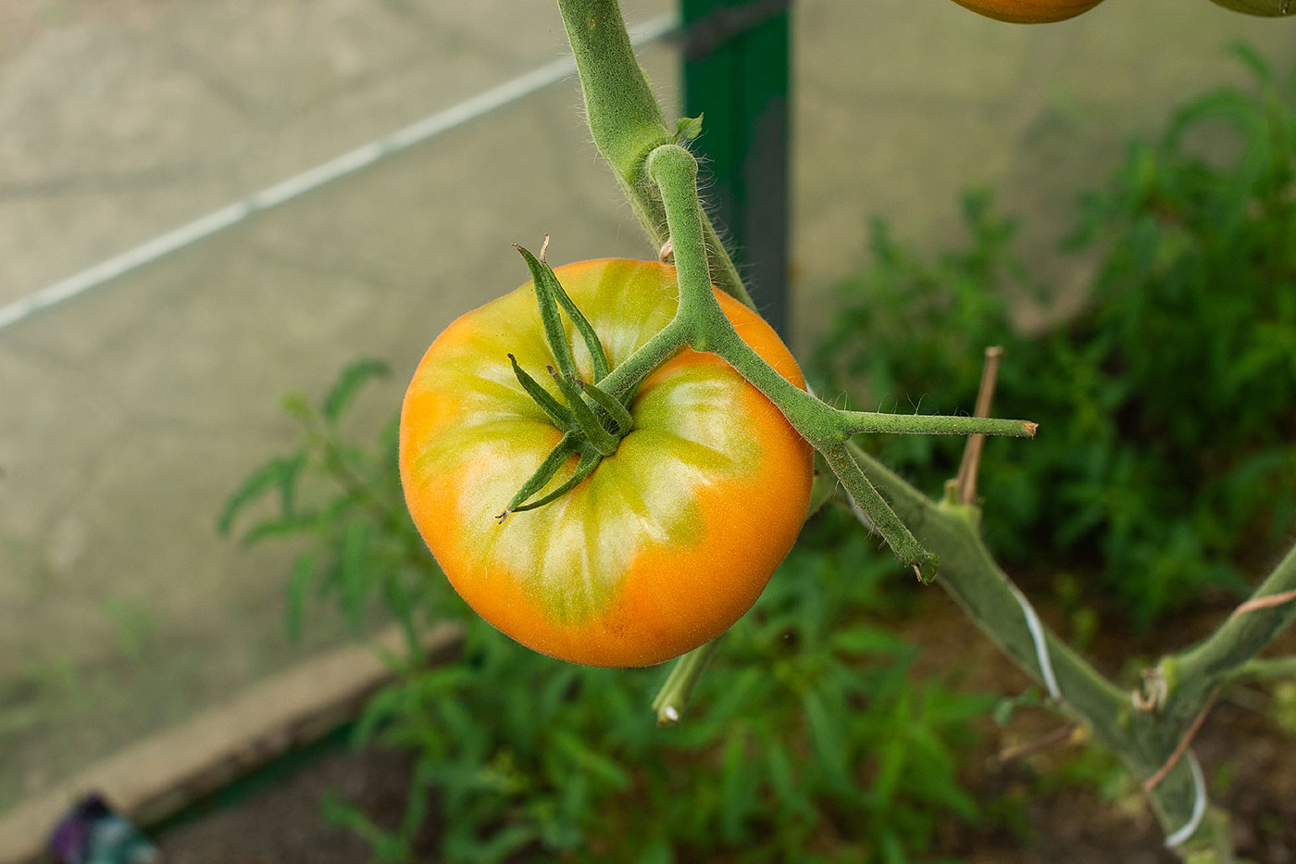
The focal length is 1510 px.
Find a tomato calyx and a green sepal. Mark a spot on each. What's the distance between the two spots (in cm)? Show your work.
Tomato calyx: at (585, 398), depth: about 33.3 cm
Green sepal: at (554, 323), depth: about 31.5 cm
Gap across the image: about 1.6 cm
Depth gap = 33.3 - 31.5 = 1.8 cm
Total distance = sqrt(gap across the image^2 + depth gap^2) = sqrt(1.6^2 + 1.8^2) = 2.4 cm
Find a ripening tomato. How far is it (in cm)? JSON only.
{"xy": [638, 497], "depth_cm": 32.7}
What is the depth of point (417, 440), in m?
0.35
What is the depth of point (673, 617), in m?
0.33
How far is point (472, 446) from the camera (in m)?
0.34
